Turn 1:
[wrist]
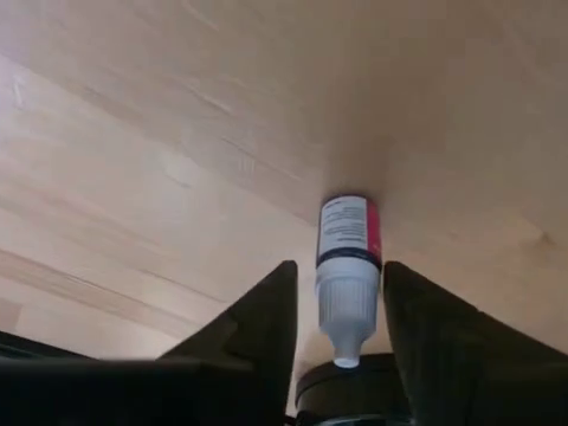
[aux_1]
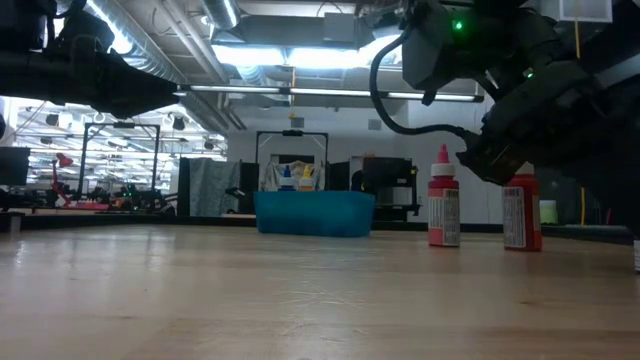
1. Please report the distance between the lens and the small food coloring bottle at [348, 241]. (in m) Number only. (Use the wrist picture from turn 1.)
0.101
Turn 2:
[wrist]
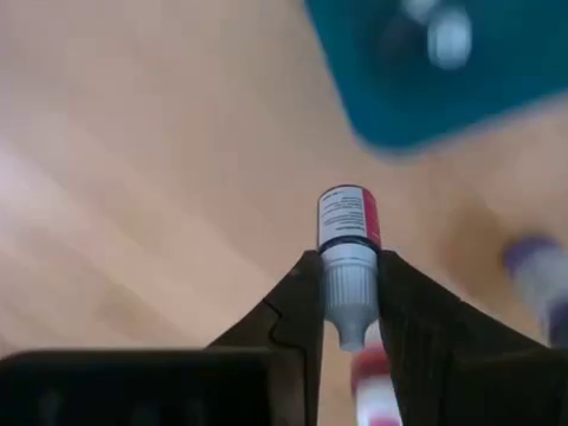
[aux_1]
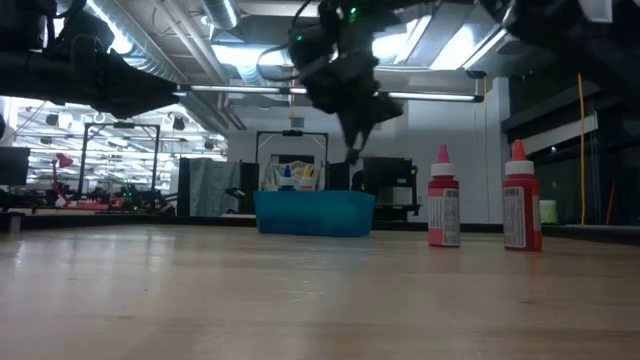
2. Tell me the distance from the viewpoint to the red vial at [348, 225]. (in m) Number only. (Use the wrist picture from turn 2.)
0.103
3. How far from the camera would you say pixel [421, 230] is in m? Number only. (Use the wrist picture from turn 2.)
0.236
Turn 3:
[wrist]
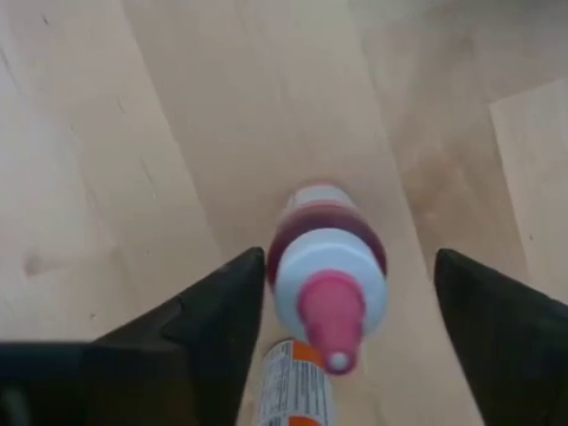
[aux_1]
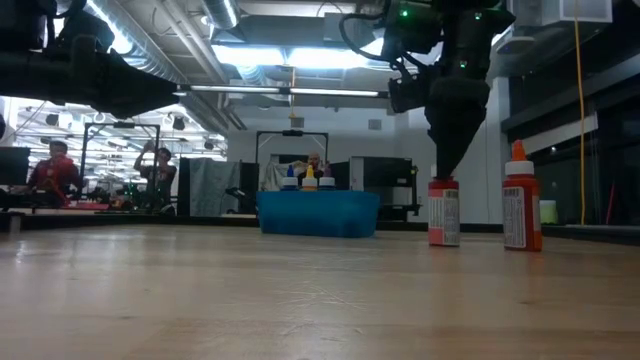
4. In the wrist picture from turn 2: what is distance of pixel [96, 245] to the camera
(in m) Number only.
0.292
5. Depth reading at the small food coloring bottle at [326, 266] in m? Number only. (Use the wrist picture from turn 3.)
0.086
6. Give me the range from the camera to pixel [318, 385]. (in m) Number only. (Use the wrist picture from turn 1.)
0.203
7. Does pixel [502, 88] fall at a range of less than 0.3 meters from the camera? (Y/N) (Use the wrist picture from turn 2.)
Y.
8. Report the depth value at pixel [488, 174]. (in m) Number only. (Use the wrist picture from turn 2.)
0.212
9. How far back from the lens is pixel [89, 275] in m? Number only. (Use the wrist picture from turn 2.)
0.307
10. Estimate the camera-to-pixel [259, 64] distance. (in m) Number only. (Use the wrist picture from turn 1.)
0.087
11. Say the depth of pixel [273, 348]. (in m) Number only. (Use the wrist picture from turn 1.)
0.068
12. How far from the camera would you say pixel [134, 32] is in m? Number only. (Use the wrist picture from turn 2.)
0.215
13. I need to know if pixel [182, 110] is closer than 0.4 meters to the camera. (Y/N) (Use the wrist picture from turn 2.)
Y.
